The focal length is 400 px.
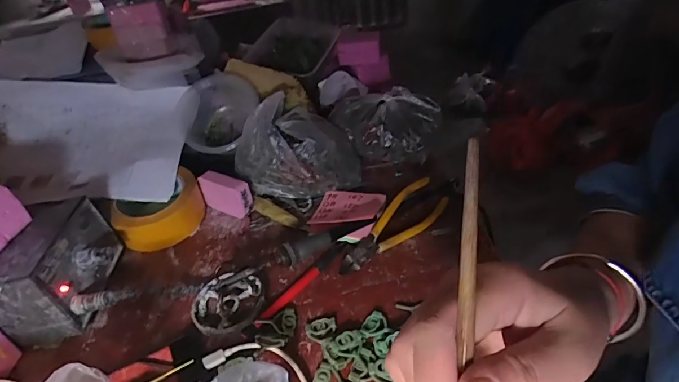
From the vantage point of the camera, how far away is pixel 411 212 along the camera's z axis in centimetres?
47.4

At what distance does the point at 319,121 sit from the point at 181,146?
18.3cm

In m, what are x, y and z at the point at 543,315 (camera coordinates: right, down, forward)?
(0.092, 0.056, 0.181)

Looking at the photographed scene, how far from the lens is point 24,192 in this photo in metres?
0.488

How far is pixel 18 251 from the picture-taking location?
14.02 inches

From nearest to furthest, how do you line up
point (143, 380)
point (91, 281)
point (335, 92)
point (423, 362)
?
point (423, 362) → point (143, 380) → point (91, 281) → point (335, 92)

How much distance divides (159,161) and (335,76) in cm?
27.8

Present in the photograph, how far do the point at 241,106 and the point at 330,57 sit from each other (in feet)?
0.703

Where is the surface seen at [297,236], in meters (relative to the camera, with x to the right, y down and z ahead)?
(-0.048, 0.052, 0.466)

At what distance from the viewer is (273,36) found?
64.1 cm

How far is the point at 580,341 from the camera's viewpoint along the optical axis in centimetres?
17.5

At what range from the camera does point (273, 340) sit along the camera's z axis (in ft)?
1.143

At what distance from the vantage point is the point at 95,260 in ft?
1.262

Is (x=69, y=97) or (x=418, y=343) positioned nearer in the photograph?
(x=418, y=343)

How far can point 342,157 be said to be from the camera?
1.662 ft

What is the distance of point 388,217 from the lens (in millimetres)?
440

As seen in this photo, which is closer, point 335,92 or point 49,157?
point 49,157

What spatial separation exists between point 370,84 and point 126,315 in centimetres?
49.1

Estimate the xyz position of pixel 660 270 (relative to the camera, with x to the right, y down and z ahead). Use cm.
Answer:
(18.7, 4.7, 23.6)

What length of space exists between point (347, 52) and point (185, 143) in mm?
288

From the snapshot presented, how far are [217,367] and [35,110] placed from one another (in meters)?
0.475

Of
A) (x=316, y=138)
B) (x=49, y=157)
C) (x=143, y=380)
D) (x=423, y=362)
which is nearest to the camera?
(x=423, y=362)

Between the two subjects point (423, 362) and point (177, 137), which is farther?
point (177, 137)
